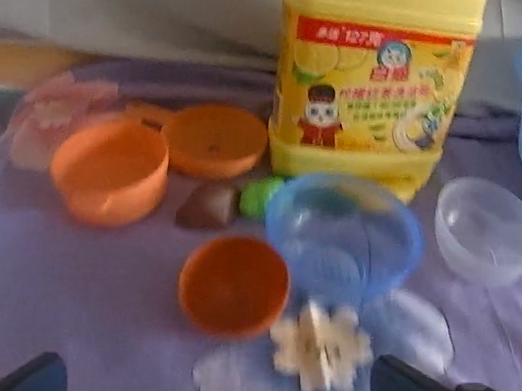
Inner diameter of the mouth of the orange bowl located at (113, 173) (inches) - 3.4 inches
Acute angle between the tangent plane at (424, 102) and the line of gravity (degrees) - 3 deg
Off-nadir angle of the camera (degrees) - 47 deg
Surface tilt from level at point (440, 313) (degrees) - 0 deg
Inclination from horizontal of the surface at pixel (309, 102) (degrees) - 89 deg
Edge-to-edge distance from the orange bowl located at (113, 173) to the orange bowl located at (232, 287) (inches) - 2.8 inches
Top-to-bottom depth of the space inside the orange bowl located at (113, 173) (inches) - 1.0 inches
